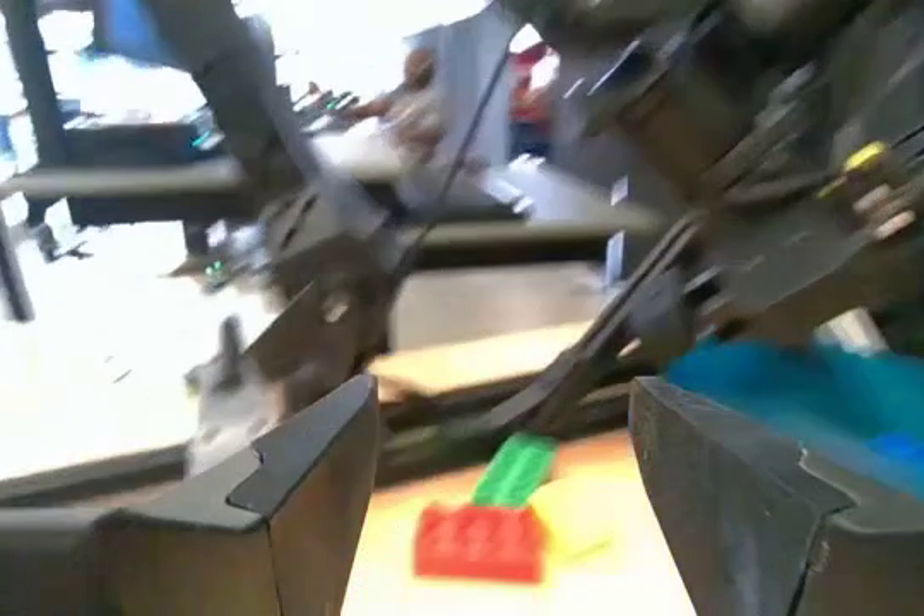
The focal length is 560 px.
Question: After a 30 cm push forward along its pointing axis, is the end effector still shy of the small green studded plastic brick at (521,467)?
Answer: Nope

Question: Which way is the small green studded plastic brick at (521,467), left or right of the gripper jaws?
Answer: Right

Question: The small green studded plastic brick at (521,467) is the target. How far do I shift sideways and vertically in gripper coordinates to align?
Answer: Right 2.8 cm, down 13.8 cm

